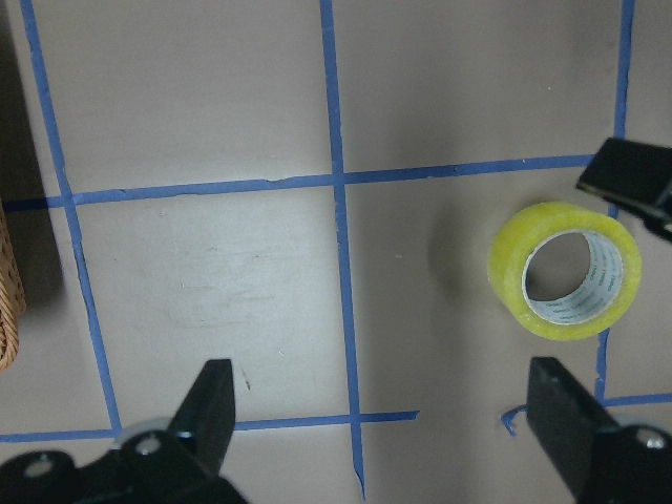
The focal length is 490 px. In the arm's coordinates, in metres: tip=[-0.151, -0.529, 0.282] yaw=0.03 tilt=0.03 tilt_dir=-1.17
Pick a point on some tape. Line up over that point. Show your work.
Tape: pixel (565, 270)
Going straight down, the gripper lands at: (360, 218)
Gap right in the image ≈ 0.188 m
Gap up in the image ≈ -0.053 m
Image right, in the arm's axes = (cos(yaw), sin(yaw)) = (cos(0.03), sin(0.03)) = (1.000, 0.030)
Image up, in the arm's axes = (-sin(yaw), cos(yaw)) = (-0.030, 1.000)
Move = gap right * image right + gap up * image up = 0.188 * (1.000, 0.030) + (-0.053) * (-0.030, 1.000) = (0.190, -0.047) m
New position = tip + move = (-0.151, -0.529) + (0.190, -0.047) = (0.039, -0.576) m
Length of the move = sqrt(0.190^2 + (-0.047)^2) = 0.196 m
Lined up before moving (within 0.02 m)? 0.196 >= 0.02, so no
